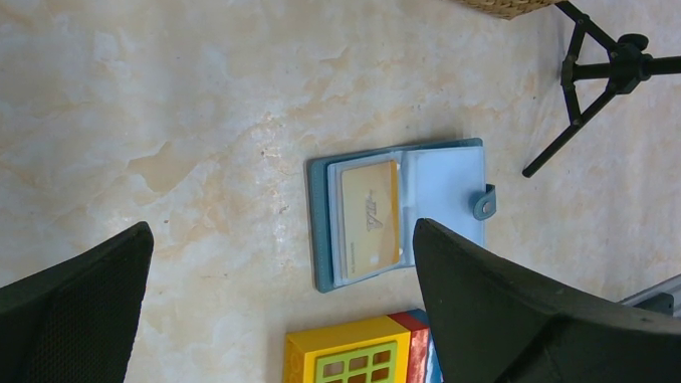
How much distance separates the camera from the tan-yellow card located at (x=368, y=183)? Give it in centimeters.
It's 33.2 centimeters away.

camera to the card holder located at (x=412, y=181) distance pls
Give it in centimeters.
The depth is 35.1 centimeters.

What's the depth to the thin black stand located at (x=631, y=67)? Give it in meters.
It's 0.365 meters away.

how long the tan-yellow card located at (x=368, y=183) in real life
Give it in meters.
It comes to about 0.084 meters.

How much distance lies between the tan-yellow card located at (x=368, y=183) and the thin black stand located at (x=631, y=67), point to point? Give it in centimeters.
I get 25.3 centimeters.

